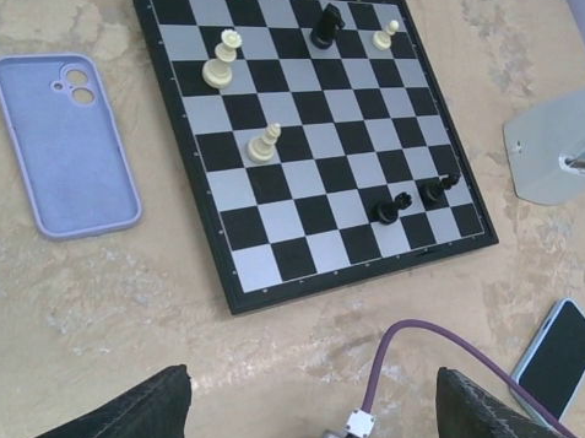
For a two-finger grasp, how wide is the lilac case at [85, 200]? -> 0.077 meters
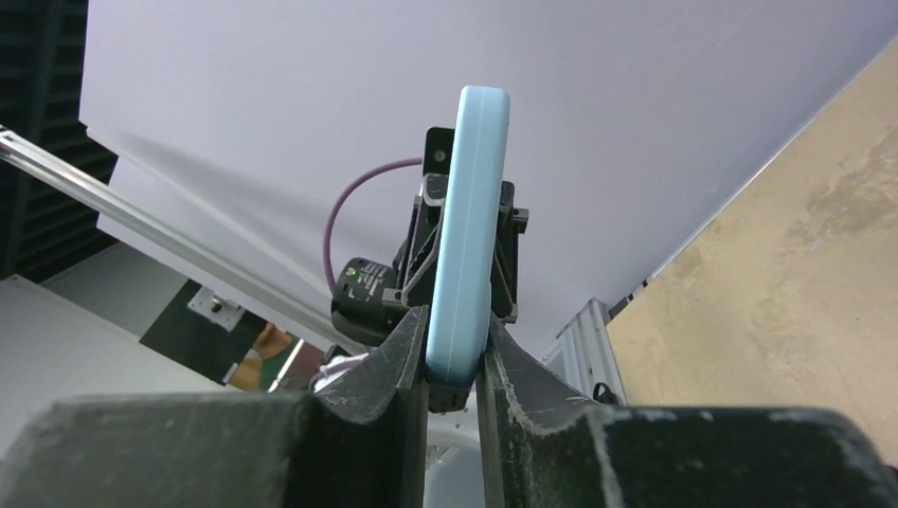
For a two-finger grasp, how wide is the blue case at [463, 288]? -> 0.012 meters
